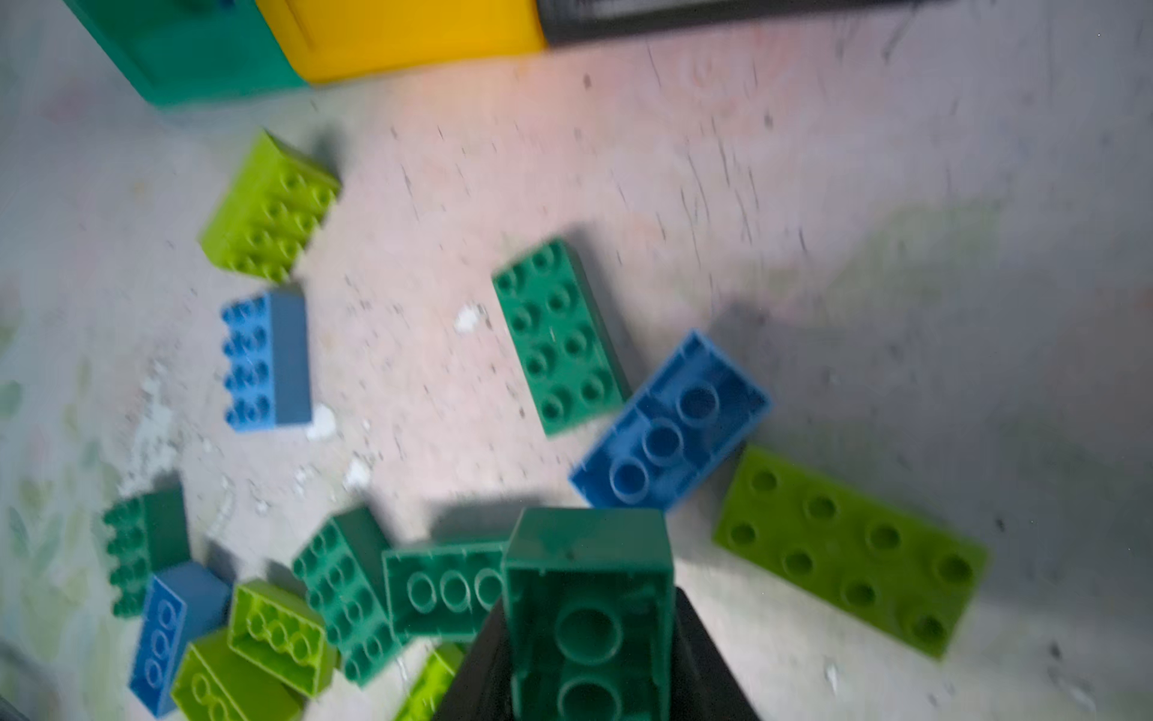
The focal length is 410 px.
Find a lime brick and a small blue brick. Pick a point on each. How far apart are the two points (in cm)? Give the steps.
Lime brick: at (871, 559), depth ≈ 11.4 cm
Small blue brick: at (186, 602), depth ≈ 21.0 cm
Offset across the image ≈ 29.5 cm
Depth offset = 21.0 - 11.4 = 9.6 cm
Straight-line distance = √(offset across the image² + depth offset²) = √(29.5² + 9.6²) = 31.0 cm
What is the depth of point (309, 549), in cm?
18.6
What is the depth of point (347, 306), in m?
0.211
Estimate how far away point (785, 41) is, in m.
0.144
